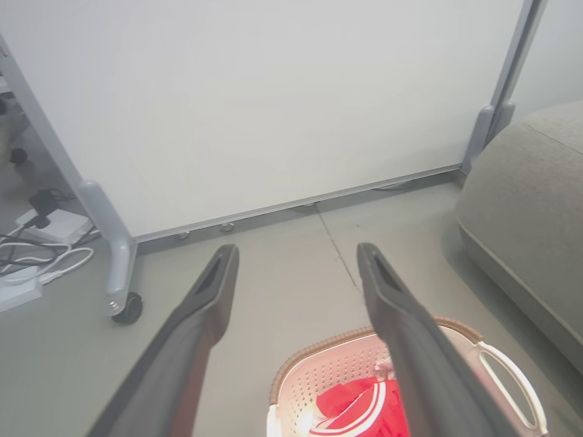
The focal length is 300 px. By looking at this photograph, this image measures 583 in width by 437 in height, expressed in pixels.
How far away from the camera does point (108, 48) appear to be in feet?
1.544

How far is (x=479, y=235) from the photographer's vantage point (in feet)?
1.792

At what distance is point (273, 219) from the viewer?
0.838 meters

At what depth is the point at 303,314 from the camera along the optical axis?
23.64 inches

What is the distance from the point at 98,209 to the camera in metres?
0.627

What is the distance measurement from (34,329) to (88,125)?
456 mm

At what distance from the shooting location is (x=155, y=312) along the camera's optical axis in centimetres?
63.4

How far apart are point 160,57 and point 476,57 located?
2.158 ft

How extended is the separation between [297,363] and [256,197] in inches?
17.06

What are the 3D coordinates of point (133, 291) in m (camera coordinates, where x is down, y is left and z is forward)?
(0.168, 0.360, 0.681)

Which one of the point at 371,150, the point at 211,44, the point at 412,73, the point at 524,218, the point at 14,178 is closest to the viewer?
the point at 524,218

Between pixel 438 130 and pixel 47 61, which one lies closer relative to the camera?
pixel 47 61

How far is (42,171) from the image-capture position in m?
1.173

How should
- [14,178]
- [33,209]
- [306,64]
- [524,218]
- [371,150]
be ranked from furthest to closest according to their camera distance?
[14,178] > [33,209] > [371,150] > [306,64] > [524,218]

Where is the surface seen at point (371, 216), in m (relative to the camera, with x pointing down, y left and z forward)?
(-0.006, -0.223, 0.814)

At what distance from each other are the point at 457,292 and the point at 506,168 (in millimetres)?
278

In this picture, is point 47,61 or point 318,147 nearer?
point 47,61

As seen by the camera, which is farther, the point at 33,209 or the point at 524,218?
the point at 33,209

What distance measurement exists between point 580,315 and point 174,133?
72.9 cm

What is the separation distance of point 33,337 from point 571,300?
980 mm

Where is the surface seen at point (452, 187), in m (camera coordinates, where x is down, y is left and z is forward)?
(-0.096, -0.495, 0.888)

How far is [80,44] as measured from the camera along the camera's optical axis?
457 millimetres

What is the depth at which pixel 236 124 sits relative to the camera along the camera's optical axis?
603mm
